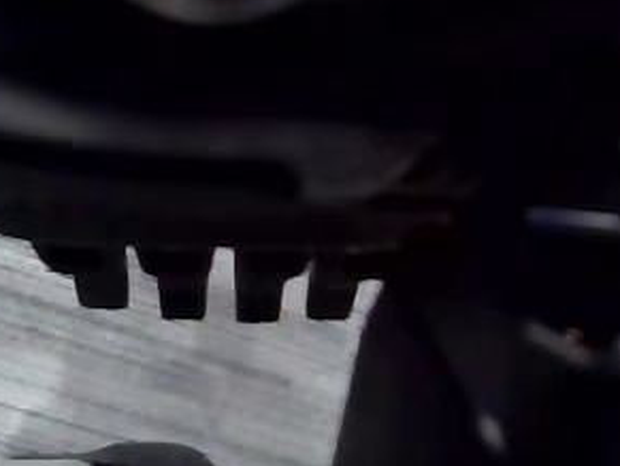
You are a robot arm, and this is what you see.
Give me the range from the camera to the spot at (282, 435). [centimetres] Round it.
65 cm
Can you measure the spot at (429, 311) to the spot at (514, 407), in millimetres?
14 mm
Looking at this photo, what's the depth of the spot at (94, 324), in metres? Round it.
0.60 m
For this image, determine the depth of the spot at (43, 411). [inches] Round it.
22 in
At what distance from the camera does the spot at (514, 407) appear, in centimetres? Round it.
5 cm
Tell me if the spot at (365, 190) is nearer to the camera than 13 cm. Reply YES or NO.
YES
